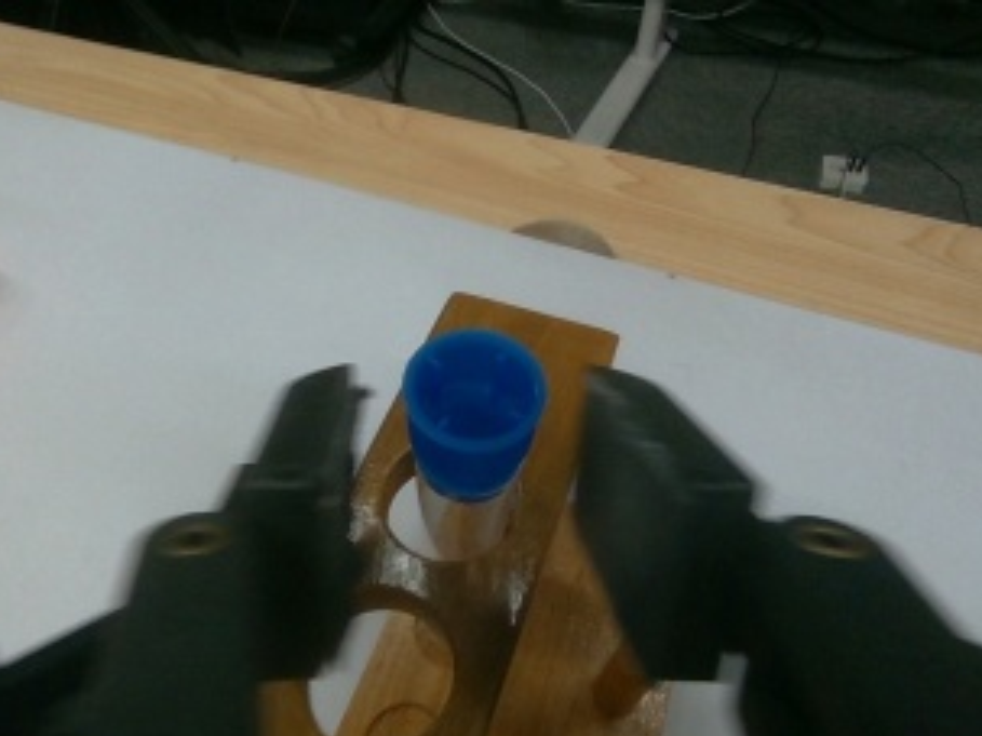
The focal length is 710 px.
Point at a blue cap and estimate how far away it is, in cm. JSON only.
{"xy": [471, 374], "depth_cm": 7.0}
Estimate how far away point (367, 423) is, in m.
0.231
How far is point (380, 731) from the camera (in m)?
0.160
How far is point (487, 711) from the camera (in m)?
0.091
